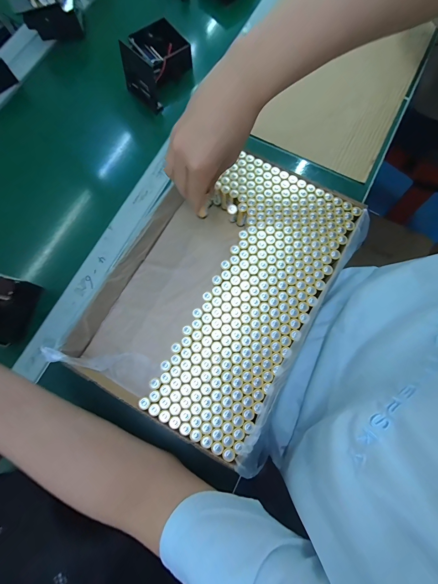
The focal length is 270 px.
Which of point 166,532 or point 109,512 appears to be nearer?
point 166,532

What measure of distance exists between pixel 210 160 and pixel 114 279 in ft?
0.635

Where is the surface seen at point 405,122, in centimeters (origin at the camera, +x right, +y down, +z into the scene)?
(48.1, -43.9, 70.8)

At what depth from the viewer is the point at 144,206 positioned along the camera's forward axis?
0.444m

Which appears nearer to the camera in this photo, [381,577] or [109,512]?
[381,577]

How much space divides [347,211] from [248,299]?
190 mm

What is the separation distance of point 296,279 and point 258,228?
0.086 meters

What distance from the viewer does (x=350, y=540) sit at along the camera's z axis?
0.202 meters

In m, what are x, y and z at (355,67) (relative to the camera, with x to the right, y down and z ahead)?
(0.228, -0.376, 0.458)

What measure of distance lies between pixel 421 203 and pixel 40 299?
111.4cm

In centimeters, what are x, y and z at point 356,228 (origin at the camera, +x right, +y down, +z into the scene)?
(18.7, -8.6, 37.4)

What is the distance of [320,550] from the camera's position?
212 mm

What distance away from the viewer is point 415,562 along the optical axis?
0.547 feet

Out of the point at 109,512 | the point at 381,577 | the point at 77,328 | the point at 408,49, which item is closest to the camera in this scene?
the point at 381,577

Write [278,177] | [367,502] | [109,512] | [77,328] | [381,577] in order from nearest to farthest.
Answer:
[381,577] < [367,502] < [109,512] < [77,328] < [278,177]

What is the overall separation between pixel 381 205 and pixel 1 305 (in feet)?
4.585

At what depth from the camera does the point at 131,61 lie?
1.494 feet

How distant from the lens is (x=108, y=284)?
14.34 inches

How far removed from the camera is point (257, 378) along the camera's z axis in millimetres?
333

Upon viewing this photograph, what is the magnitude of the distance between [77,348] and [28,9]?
23.64 inches

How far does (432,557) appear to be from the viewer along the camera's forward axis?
0.530 ft

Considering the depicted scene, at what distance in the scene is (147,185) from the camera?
44.8 cm
